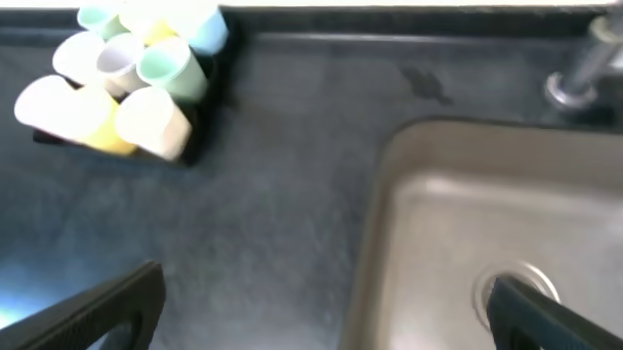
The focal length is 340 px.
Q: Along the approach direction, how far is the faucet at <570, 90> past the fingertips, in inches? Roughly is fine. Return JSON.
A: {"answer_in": 13}
